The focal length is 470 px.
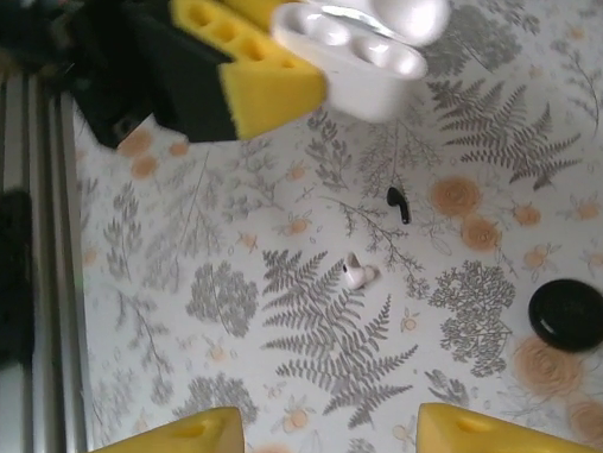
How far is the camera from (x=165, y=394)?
337 millimetres

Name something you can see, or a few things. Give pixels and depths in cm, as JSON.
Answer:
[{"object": "tiny black earbud", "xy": [400, 206], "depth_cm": 37.5}, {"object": "flat black round disc", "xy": [570, 314], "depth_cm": 28.1}]

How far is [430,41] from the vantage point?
174mm

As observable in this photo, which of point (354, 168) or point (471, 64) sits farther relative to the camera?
point (471, 64)

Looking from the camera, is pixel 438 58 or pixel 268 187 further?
pixel 438 58

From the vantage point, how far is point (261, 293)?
0.36 meters

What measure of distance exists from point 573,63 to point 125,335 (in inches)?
18.27

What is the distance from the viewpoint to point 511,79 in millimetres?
430

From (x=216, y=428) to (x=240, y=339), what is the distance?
0.903 feet

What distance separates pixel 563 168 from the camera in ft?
1.19

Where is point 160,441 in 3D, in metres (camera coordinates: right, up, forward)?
(-0.023, -0.035, 0.075)

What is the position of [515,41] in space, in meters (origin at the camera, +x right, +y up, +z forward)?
(0.213, 0.184, 0.457)

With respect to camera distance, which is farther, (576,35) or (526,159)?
(576,35)

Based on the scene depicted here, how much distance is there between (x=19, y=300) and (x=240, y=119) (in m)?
0.33

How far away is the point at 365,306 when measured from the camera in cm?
33.9

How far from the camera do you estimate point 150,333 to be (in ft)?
1.21

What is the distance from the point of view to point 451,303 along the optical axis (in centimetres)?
32.4

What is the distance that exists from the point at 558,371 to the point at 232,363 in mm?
222
